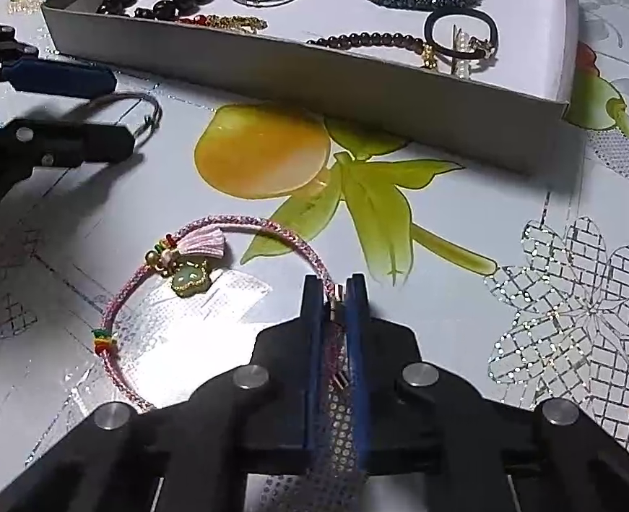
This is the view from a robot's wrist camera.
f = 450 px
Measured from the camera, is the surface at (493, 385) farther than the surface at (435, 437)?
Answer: yes
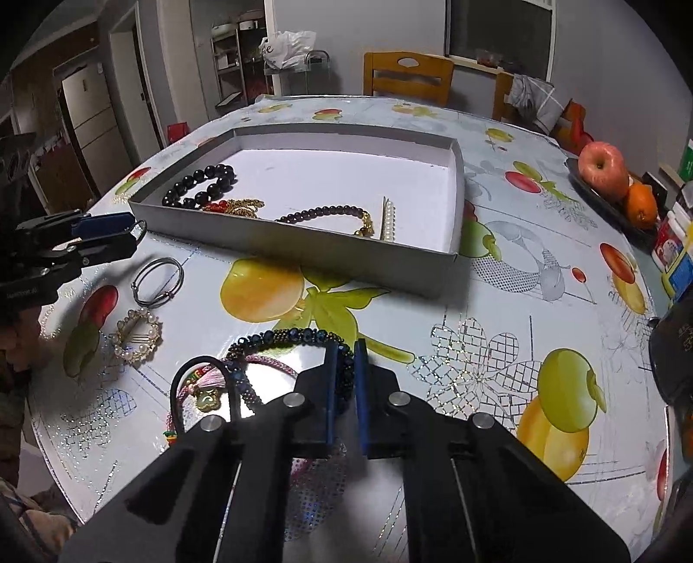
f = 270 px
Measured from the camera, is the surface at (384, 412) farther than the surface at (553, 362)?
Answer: no
